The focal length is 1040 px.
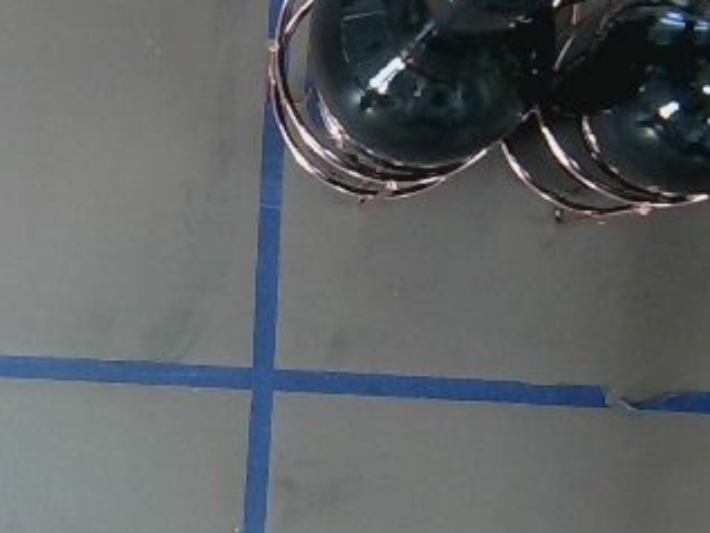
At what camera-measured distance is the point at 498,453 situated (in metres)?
0.466

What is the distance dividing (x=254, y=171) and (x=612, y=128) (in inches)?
7.16

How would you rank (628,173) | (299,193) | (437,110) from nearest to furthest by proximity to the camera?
(437,110), (628,173), (299,193)

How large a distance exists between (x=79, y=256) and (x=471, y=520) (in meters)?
0.211

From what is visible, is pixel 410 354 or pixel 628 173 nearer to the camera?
pixel 628 173

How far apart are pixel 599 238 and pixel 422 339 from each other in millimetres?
90

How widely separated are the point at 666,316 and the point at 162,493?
0.782 ft

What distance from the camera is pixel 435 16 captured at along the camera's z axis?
0.822 ft

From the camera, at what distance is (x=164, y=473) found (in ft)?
1.488

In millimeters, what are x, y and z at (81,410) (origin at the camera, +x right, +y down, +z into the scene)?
(-122, 64, 451)

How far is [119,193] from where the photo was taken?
1.493ft

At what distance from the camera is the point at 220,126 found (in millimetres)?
460

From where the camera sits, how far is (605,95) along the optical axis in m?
0.324

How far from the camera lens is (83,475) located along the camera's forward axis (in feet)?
1.478

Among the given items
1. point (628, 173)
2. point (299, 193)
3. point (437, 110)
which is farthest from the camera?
point (299, 193)

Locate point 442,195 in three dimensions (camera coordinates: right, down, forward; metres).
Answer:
(0.038, -0.031, 0.467)

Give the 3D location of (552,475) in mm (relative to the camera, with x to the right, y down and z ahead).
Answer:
(88, 94, 468)

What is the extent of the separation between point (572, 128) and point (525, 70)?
59 mm

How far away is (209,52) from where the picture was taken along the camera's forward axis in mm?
460

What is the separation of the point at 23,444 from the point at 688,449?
0.298 metres

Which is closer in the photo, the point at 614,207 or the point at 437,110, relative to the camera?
the point at 437,110

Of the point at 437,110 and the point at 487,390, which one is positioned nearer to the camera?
the point at 437,110

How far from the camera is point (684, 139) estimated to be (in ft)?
1.008
